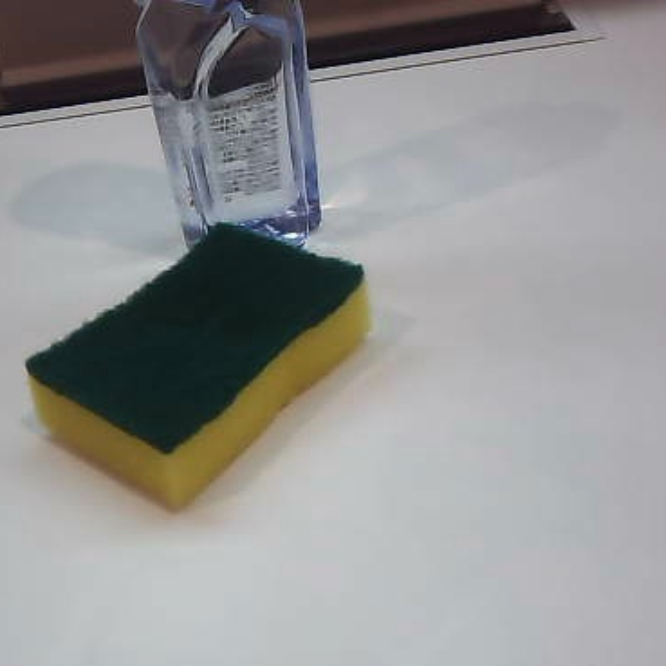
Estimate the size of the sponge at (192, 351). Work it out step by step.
Physical size ≈ 10.6 cm
Opposite edges: (83, 453), (301, 250)
Size in the image = sqrt((301 - 83)^2 + (453 - 250)^2) = 298 px
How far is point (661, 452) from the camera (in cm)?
24.1
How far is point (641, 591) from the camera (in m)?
0.210
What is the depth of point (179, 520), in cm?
25.2
